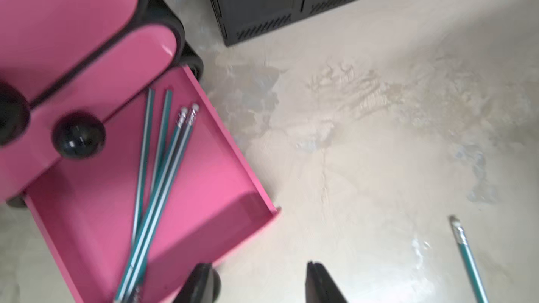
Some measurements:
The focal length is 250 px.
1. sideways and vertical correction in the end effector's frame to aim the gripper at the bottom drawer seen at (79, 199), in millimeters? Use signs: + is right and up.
-170, -69
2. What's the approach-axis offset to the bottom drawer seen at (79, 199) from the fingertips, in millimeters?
122
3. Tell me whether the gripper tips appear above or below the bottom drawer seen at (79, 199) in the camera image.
below
